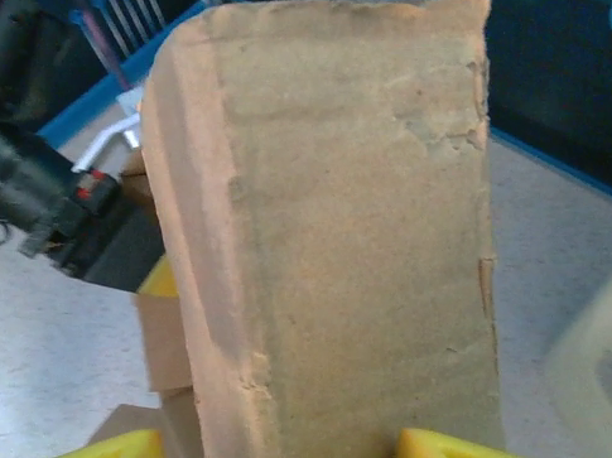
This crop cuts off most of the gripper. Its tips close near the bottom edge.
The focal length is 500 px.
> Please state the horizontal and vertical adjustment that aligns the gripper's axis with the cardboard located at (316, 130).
You'd move 6 mm right and 57 mm up.
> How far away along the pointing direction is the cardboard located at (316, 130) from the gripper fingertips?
15 mm along the approach axis.
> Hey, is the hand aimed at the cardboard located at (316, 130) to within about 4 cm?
No.
